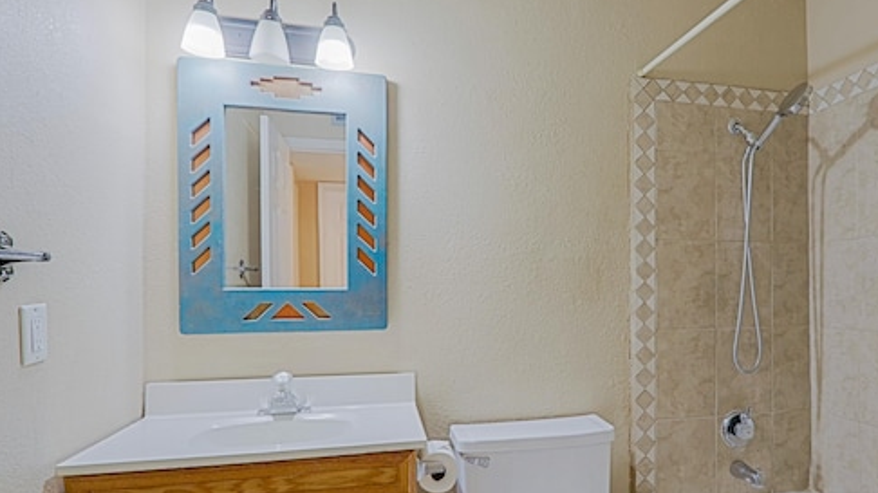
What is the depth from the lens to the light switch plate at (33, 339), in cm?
124.5
